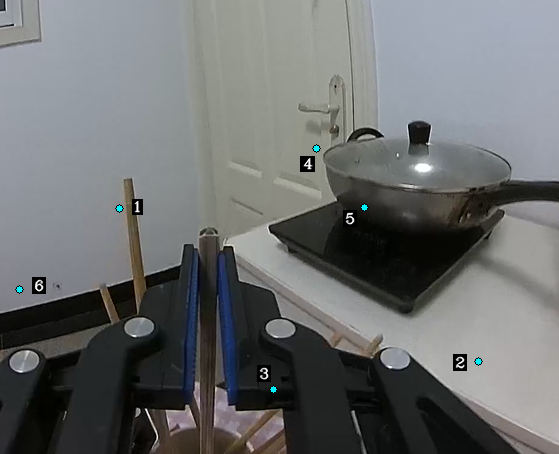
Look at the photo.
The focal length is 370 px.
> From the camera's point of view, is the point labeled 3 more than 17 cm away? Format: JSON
{"result": false}
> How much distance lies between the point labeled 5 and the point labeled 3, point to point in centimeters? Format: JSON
{"result_cm": 47.3}
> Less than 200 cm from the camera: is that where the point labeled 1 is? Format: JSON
{"result": true}
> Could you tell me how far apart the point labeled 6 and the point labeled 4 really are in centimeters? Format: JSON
{"result_cm": 139.1}
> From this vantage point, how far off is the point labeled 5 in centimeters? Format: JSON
{"result_cm": 52.6}
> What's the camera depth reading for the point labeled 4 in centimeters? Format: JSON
{"result_cm": 109.8}
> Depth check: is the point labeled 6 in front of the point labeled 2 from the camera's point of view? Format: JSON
{"result": false}
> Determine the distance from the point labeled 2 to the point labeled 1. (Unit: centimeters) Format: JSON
{"result_cm": 152.3}
